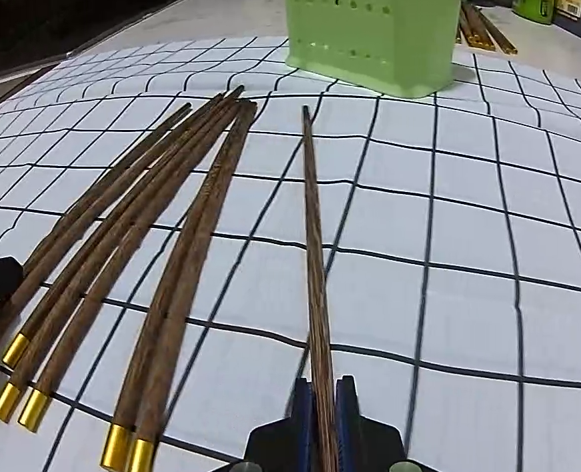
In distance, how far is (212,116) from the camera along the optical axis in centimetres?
27.6

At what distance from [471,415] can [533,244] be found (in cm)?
9.5

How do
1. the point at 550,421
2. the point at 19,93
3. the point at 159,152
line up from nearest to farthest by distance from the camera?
the point at 550,421 → the point at 159,152 → the point at 19,93

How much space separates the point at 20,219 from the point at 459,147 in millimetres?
273

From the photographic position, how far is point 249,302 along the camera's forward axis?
0.16m

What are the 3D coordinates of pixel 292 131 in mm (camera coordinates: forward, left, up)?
(254, -1, 67)

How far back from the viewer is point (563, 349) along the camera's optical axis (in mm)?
127

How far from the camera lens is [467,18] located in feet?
1.59

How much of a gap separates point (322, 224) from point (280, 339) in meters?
0.06

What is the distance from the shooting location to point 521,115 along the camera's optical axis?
260 millimetres

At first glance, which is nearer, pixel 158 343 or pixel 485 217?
pixel 158 343

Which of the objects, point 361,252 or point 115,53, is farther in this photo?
point 115,53

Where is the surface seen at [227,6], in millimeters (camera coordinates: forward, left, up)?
(631, 115, 403)

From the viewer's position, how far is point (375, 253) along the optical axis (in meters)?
0.17

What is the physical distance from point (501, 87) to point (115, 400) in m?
0.36

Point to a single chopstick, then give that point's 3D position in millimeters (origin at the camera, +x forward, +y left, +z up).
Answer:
[317, 262], at (168, -11, -11)

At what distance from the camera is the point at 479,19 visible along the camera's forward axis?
0.49m

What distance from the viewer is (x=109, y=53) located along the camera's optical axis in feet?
1.58
